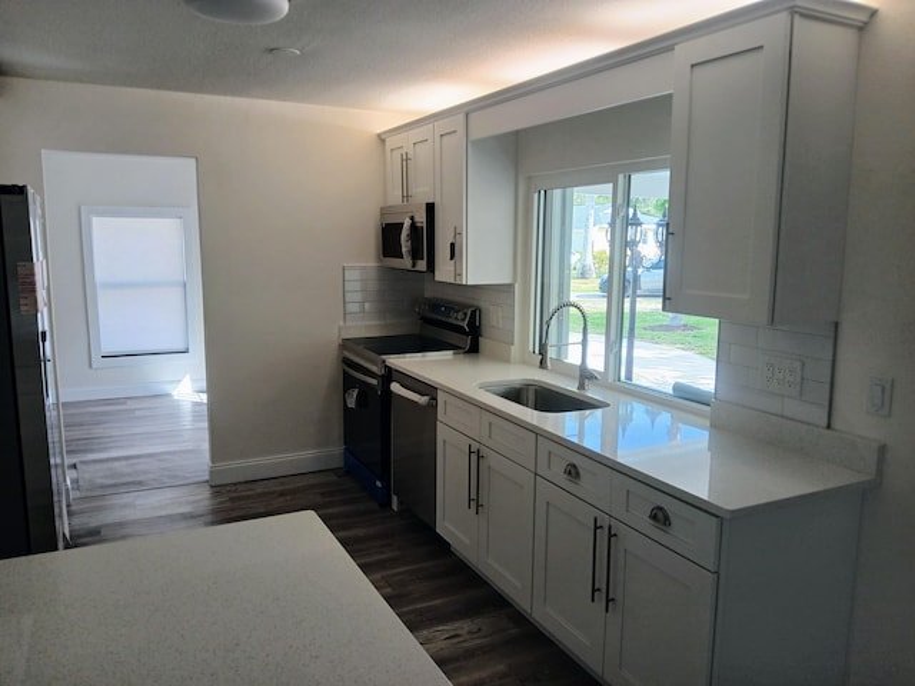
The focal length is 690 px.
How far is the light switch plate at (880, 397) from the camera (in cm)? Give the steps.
Endpoints: (881, 376), (878, 417)
True span ≈ 11.7 cm
Span in pixels = √((881 − 878)² + (417 − 376)²) = 41 px
Distance from the camera = focal length × true span / span in pixels = 690 × 11.7 / 41 = 196.9 cm
